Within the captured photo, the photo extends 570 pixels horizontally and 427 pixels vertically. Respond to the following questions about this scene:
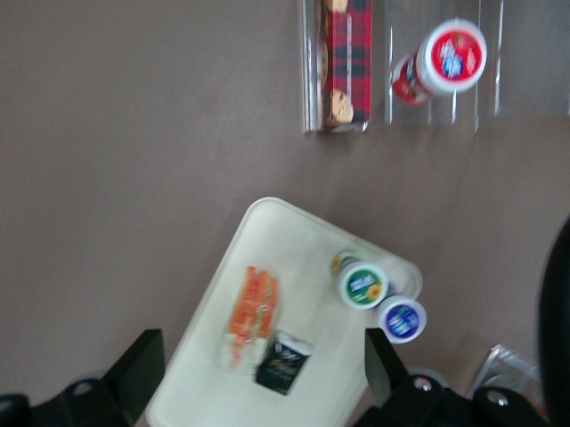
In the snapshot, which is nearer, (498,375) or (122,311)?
(122,311)

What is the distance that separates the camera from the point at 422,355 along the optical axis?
504 millimetres

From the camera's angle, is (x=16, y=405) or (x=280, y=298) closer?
(x=16, y=405)

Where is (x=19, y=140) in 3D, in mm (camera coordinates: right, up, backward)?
(-345, 94, -435)

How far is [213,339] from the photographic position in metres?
0.481

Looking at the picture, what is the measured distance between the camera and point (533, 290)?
500 mm

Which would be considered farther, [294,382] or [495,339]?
[495,339]

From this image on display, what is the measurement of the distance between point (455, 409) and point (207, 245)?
0.406 m

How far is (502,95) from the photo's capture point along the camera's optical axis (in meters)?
0.460

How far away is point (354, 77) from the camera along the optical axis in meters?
0.339

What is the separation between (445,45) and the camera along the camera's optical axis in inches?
11.12

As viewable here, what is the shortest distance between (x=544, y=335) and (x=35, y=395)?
1.994ft

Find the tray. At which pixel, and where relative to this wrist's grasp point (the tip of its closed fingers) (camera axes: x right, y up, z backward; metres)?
[302,258], offset (0.028, -0.008, -0.318)

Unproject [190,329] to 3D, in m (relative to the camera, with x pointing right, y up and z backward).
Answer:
(-0.138, -0.162, -0.478)

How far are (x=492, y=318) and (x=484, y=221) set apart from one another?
0.149 meters

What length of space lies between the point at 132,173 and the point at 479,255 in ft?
1.621

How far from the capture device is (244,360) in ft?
1.552

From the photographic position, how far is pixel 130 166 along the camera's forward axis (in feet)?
1.467
